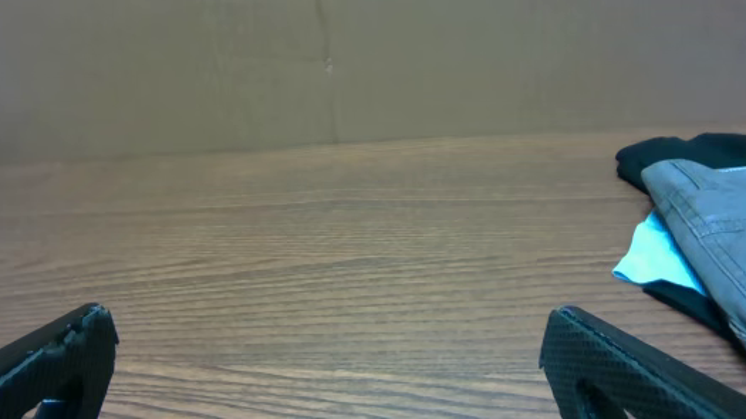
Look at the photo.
The sideways correction needed to align the end effector with the grey trousers near <722, 208> is 0.288 metres to the right.
Looking down the gripper's axis, the fingertips are behind the grey trousers near <722, 208> by 0.221 metres.
